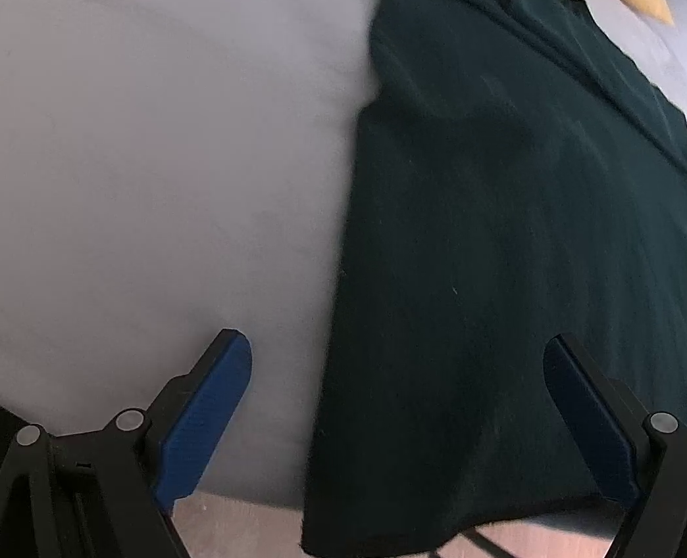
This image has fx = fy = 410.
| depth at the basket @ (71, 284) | not in the image |
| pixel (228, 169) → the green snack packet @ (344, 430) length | not in the image |
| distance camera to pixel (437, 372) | 16.3 cm |
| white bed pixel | (113, 98) |
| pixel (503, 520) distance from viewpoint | 15.1 cm |
